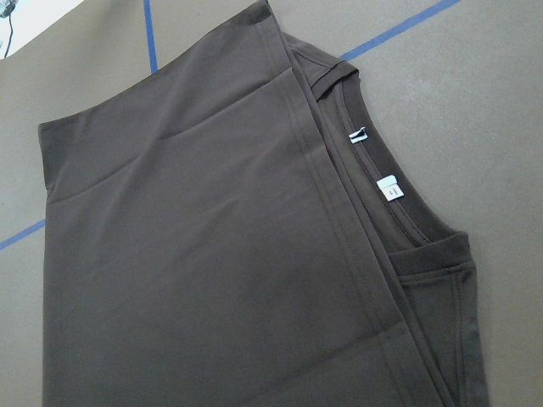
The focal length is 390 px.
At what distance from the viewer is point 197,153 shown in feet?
1.280

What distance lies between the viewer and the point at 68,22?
646 mm

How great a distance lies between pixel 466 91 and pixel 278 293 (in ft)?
0.674

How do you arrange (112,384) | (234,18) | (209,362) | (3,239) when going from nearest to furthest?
(209,362) → (112,384) → (234,18) → (3,239)

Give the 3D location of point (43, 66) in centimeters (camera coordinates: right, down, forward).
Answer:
(-36.3, -21.6, 62.1)

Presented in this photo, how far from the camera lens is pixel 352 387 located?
0.247 metres

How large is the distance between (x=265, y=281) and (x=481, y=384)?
0.505 ft

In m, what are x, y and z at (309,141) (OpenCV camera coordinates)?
(0.031, -0.052, 0.335)

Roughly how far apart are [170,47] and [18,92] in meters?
0.312

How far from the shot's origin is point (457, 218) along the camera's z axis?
0.853 ft

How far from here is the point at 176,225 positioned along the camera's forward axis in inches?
14.39

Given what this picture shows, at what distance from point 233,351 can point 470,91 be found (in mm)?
261

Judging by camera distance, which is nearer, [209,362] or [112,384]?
[209,362]

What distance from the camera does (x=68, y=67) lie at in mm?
583

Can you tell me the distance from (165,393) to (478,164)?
0.937ft

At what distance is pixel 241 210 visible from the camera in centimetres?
33.9

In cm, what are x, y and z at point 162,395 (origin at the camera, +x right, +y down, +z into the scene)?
(-8.5, 15.0, 30.3)

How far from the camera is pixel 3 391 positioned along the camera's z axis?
1.250 ft

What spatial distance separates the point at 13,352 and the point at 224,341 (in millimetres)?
253

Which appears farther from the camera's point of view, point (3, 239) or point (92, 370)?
point (3, 239)

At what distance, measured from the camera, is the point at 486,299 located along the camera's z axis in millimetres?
234

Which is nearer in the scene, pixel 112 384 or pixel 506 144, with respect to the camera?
pixel 506 144

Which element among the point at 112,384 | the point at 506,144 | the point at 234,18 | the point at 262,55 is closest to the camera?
the point at 506,144
